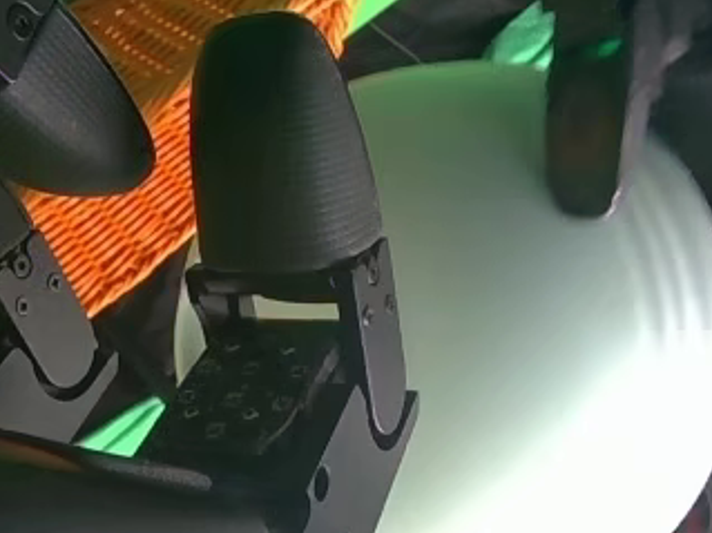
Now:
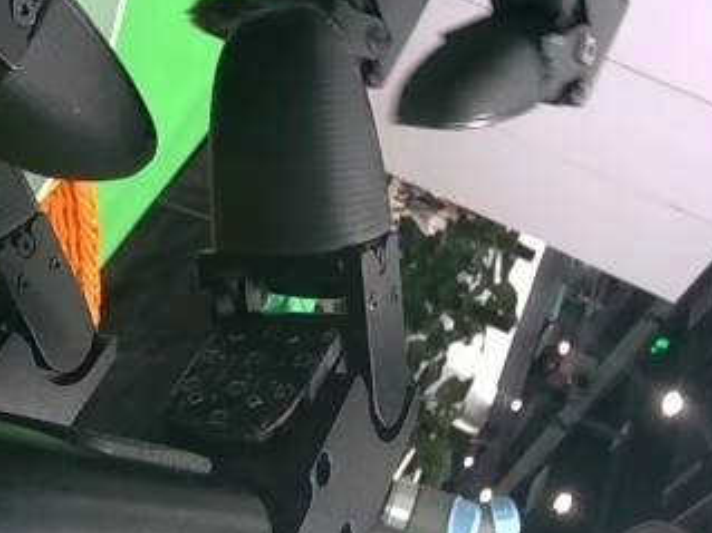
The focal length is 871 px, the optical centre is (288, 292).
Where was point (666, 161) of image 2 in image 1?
out of view
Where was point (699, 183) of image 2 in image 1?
out of view
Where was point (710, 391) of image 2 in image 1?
out of view
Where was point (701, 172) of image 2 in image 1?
out of view
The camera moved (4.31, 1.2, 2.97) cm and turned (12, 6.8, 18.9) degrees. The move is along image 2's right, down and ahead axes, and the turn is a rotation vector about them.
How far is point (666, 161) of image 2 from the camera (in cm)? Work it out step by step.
Same point in image 1: out of view, so can't triangulate
Depth ~ 255.6 cm
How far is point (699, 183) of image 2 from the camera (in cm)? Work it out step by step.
Same point in image 1: out of view, so can't triangulate
Depth ~ 256.2 cm
